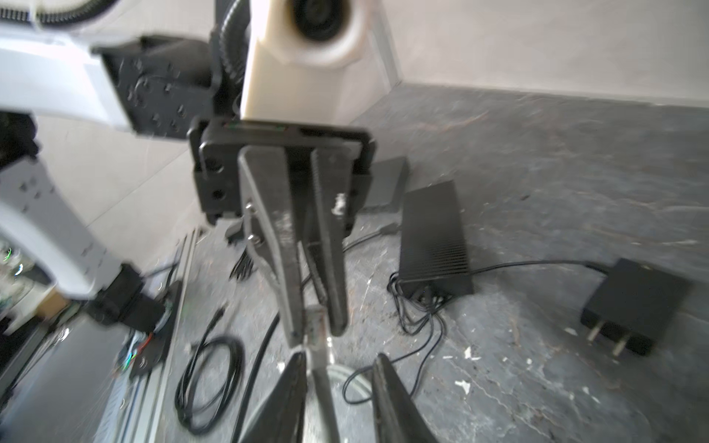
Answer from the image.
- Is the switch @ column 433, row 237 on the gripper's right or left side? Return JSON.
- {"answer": "right"}
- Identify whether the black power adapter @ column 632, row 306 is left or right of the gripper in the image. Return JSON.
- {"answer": "right"}
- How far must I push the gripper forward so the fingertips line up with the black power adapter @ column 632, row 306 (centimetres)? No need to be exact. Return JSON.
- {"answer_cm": 6}
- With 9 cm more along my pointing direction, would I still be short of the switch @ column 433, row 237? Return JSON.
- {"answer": true}
